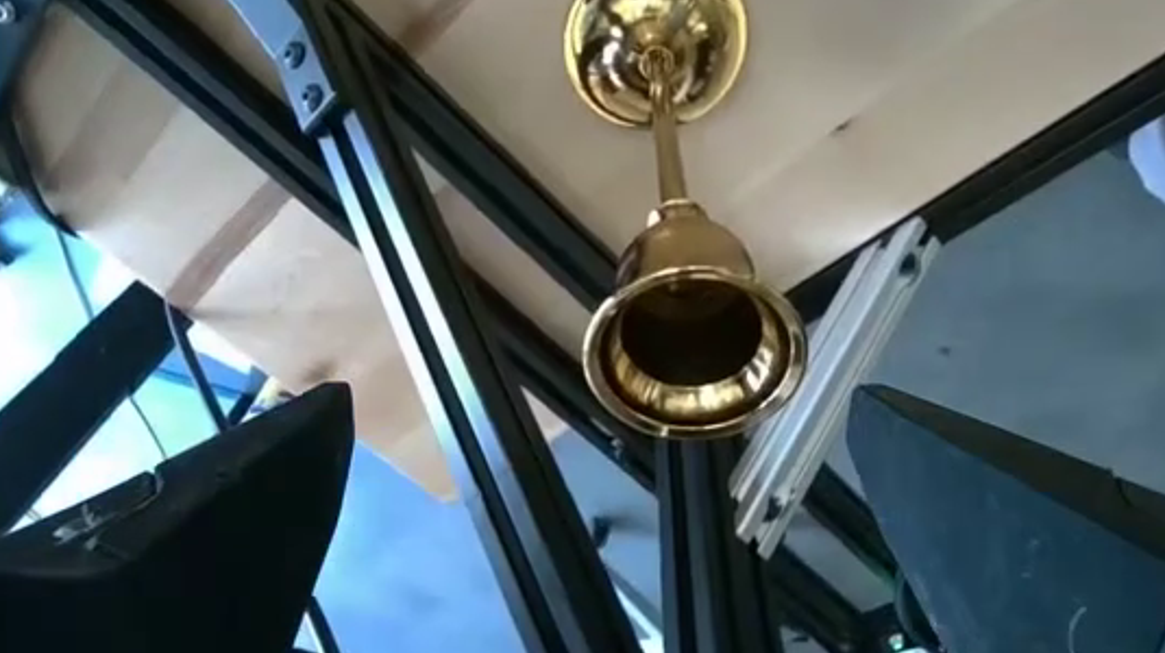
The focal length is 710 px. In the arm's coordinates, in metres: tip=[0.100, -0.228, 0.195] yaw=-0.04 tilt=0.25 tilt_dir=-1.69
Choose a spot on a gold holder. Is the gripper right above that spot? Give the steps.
Gold holder: at (695, 334)
Going straight down, the gripper lands at: (596, 393)
Error right in the image ≈ 0.017 m
Error up in the image ≈ 0.006 m
Image right, in the arm's axes = (cos(yaw), sin(yaw)) = (cos(-0.04), sin(-0.04)) = (0.999, -0.040)
Image up, in the arm's axes = (-sin(yaw), cos(yaw)) = (0.040, 0.999)
Move = error right × image right + error up × image up = 0.017 × (0.999, -0.040) + 0.006 × (0.040, 0.999) = (0.017, 0.005) m
Target = tip + move = (0.100, -0.228) + (0.017, 0.005) = (0.117, -0.223) m
Length of the move = √(0.017² + 0.005²) = 0.018 m
Lined up (within 0.02 m)? 0.018 < 0.02, so yes
